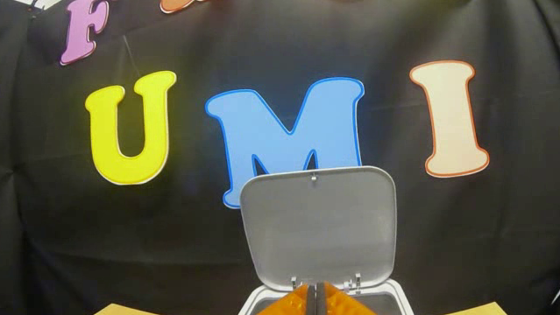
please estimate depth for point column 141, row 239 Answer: 648 mm
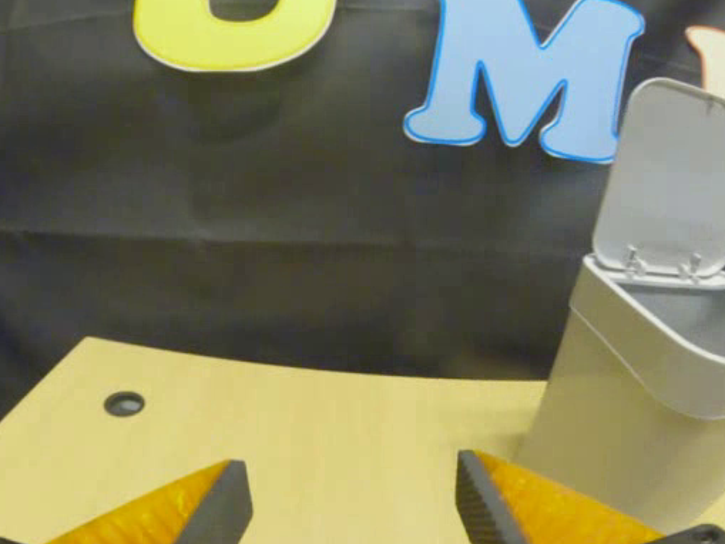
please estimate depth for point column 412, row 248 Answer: 664 mm
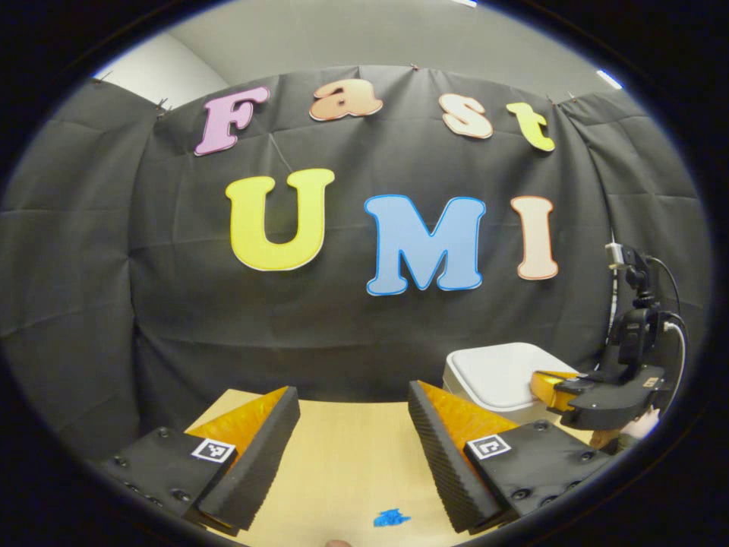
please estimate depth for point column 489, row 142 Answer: 610 mm
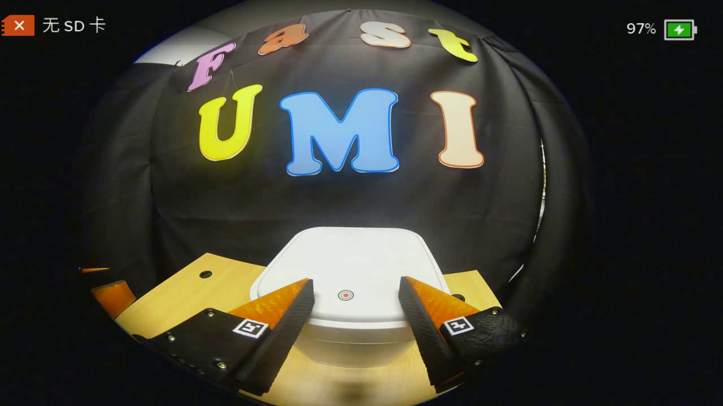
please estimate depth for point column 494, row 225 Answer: 535 mm
